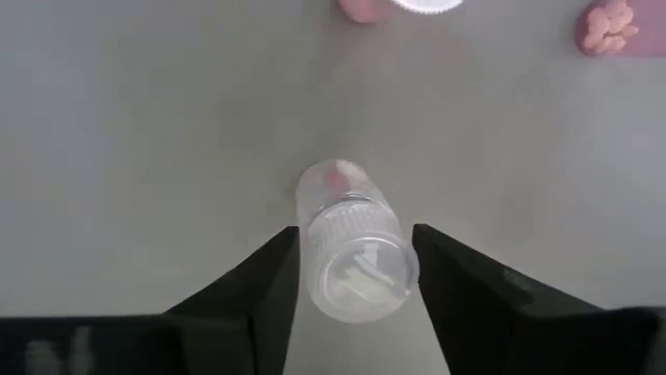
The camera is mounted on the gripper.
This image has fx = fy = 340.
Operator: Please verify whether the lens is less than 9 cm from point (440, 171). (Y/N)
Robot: N
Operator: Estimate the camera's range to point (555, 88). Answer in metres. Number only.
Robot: 0.140
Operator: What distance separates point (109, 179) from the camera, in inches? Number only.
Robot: 5.4
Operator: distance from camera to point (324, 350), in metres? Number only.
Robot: 0.176
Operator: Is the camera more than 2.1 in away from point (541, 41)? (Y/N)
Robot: Y
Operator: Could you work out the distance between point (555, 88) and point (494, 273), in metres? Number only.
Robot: 0.107
